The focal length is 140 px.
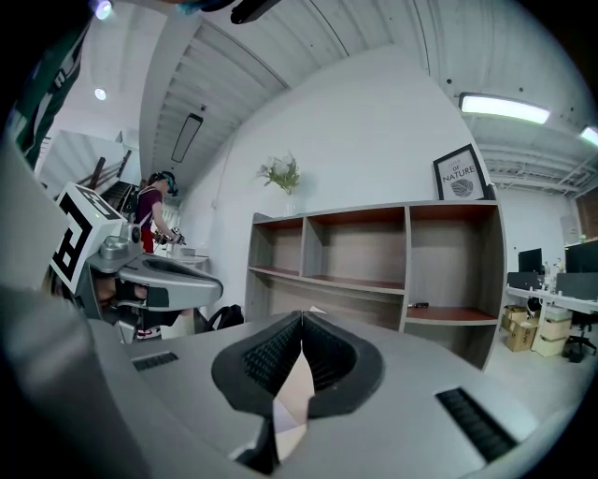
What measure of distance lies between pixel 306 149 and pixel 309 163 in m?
0.120

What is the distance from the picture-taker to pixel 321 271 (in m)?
0.570

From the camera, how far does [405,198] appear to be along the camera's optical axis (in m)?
0.427

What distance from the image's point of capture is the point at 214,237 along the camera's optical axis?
1301mm

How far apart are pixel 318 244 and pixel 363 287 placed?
255 millimetres

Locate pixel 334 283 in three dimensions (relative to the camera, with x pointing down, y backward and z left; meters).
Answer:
(0.128, -0.397, -0.095)

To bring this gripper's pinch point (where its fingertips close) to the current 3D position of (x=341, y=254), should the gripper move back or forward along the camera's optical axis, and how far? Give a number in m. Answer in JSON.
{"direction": "forward", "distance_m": 0.429}

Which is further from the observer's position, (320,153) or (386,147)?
(320,153)

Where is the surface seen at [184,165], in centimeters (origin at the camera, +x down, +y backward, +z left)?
(-171.4, -243.0, 269.1)

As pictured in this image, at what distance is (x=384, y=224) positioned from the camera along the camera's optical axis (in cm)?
45.8

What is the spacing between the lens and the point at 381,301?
0.415 m

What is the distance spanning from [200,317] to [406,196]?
2.069 meters

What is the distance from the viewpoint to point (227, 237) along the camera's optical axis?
1.117 m

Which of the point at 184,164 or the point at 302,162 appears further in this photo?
the point at 184,164

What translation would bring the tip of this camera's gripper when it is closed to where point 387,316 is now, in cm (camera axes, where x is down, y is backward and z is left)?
(20.1, -28.9, -28.9)

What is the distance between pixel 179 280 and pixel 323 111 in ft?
3.591

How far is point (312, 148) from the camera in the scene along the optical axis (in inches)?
28.31

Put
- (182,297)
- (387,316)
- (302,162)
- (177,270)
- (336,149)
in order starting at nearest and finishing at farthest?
1. (182,297)
2. (177,270)
3. (387,316)
4. (336,149)
5. (302,162)

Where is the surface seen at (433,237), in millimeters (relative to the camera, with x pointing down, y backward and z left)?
(-10, -353, -414)

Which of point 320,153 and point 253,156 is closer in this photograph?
point 320,153

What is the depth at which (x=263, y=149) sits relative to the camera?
3.434 feet

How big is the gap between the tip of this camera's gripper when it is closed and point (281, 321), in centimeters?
1.9

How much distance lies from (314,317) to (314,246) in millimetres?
440

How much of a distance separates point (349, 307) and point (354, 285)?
0.170m

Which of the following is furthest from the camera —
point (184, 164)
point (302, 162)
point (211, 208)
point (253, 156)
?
point (184, 164)

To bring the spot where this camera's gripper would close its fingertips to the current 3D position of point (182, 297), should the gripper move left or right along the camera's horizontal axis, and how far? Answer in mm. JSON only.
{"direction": "left", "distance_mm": 107}

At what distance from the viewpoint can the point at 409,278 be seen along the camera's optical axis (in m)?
0.286
